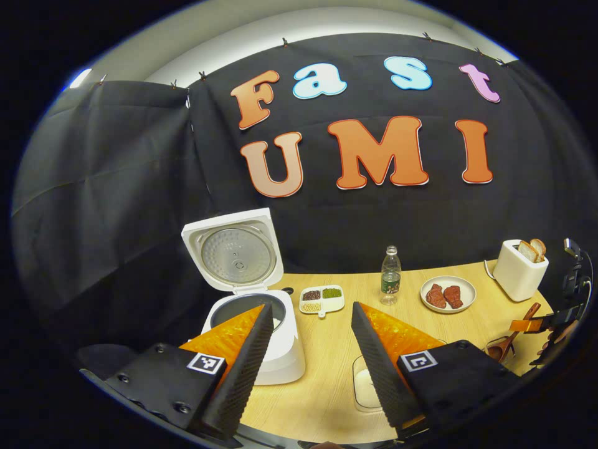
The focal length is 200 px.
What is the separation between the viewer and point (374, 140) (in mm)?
641

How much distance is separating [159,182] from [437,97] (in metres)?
1.22

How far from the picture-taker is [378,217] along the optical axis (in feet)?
2.45

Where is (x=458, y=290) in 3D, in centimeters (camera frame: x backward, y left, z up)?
(-47.2, -52.9, -24.9)

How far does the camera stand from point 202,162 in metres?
1.01

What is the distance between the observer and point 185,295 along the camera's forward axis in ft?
2.58

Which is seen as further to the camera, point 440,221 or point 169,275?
point 169,275

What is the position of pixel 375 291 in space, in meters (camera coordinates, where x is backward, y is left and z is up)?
(-0.657, -0.282, -0.281)

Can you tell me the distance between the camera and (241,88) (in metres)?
0.78

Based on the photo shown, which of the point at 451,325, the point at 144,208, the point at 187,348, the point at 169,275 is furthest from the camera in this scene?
the point at 169,275

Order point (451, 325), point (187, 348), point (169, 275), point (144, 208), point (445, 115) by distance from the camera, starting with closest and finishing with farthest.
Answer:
point (187, 348), point (451, 325), point (445, 115), point (144, 208), point (169, 275)

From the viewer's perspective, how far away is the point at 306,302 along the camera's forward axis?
675mm

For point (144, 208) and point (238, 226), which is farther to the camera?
point (144, 208)

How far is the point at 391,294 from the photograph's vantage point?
0.55m

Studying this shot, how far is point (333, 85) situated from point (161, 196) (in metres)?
0.92

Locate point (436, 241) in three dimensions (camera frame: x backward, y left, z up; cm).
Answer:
(-66.3, -55.6, -7.7)

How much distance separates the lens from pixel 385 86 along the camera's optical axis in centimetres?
53.6

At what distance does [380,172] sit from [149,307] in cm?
111.7

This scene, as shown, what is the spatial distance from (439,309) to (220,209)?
1.15 meters

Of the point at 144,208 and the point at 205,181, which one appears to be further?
the point at 205,181

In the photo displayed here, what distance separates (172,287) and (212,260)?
45.7 centimetres

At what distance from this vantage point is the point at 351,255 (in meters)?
0.86

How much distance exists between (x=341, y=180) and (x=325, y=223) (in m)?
0.22
